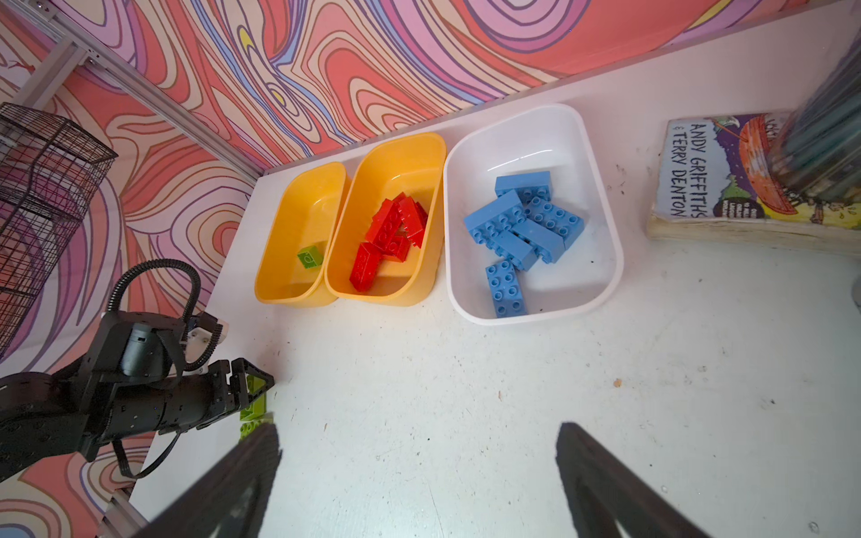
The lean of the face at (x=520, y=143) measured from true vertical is 10 deg.
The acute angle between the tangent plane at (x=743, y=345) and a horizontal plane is 0 deg.
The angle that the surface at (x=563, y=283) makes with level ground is 1 deg.
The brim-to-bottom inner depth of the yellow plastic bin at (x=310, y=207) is 0.062 m.
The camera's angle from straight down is 36 deg.
